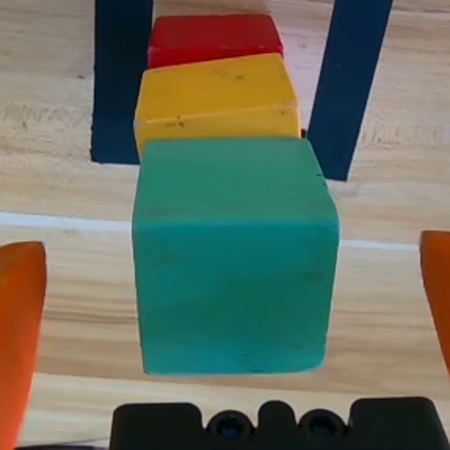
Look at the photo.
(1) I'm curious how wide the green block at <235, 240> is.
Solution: 3.9 centimetres
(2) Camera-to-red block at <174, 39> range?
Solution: 18.8 centimetres
